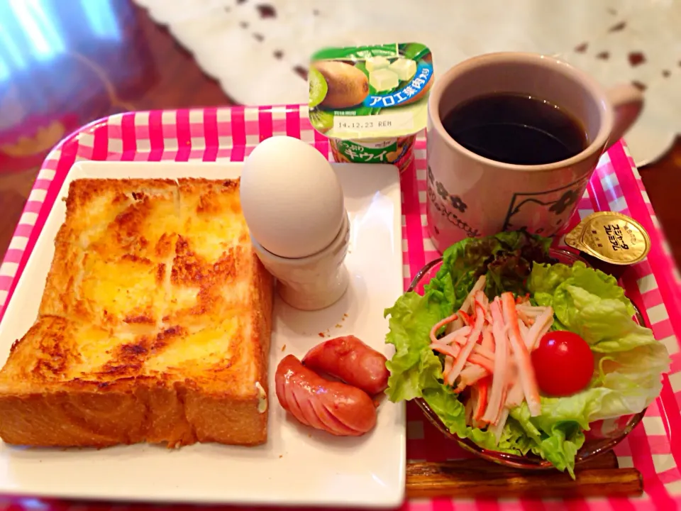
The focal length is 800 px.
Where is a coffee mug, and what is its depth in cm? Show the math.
Position in the image: (516, 184)
Edge pixels: (428, 221), (633, 86)
Apparent size = √((633 − 428)² + (221 − 86)²) = 245 px
Physical size ≈ 11.9 cm
Distance = focal length × physical size / apparent size = 800 × 11.9 / 245 = 38.9 cm
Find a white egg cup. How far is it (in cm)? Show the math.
Position in the image: (311, 272)
Edge pixels: (277, 281), (344, 265)
Apparent size = √((344 − 277)² + (281 − 265)²) = 69 px
Physical size ≈ 3.3 cm
Distance = focal length × physical size / apparent size = 800 × 3.3 / 69 = 38.3 cm
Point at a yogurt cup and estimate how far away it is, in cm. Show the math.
Position in the image: (371, 101)
Edge pixels: (331, 152), (415, 42)
Apparent size = √((415 − 331)² + (152 − 42)²) = 138 px
Physical size ≈ 7.8 cm
Distance = focal length × physical size / apparent size = 800 × 7.8 / 138 = 45.2 cm
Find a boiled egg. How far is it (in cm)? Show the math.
Position in the image: (291, 197)
Edge pixels: (269, 138), (311, 254)
Apparent size = √((311 − 269)² + (254 − 138)²) = 123 px
Physical size ≈ 5.4 cm
Distance = focal length × physical size / apparent size = 800 × 5.4 / 123 = 35.1 cm
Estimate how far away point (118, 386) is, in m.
0.362
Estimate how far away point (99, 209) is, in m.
0.426
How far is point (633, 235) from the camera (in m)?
0.427
